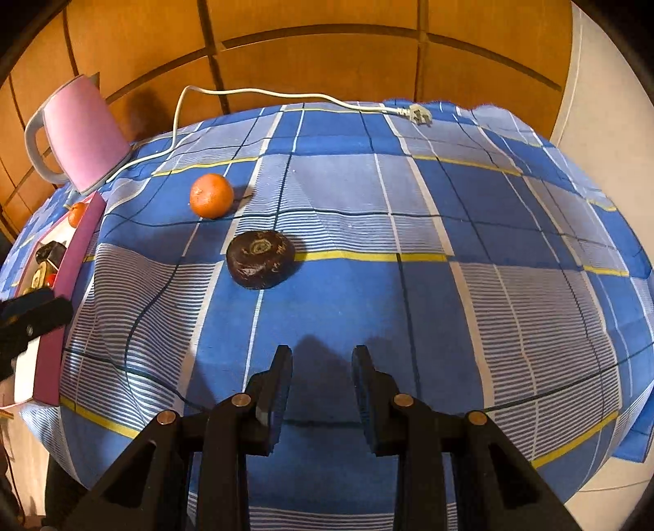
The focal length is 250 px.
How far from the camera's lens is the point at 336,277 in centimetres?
16.3

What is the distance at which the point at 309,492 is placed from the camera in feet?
0.298

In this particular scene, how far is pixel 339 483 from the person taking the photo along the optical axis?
9.3 centimetres

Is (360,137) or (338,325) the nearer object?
(338,325)

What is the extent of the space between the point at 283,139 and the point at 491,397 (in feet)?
1.119

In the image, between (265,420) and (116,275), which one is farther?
(116,275)

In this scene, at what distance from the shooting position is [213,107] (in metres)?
0.385

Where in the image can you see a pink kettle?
(82,135)

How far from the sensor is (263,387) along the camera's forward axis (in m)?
0.086

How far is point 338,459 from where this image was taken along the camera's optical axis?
10.0cm

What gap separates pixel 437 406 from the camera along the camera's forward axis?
4.32 inches

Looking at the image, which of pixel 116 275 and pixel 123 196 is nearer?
pixel 116 275

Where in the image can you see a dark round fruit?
[260,258]

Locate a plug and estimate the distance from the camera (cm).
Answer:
[419,114], 29.9 cm

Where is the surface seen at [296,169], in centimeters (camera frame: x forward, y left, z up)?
(24.0, 2.7, 12.0)

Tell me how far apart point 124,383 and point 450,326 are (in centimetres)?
19.6

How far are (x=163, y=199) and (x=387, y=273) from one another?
0.256 meters

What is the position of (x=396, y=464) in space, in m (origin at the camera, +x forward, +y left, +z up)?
(0.096, -0.036, -0.087)

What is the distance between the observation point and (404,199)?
207 mm

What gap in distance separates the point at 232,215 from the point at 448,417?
215 millimetres
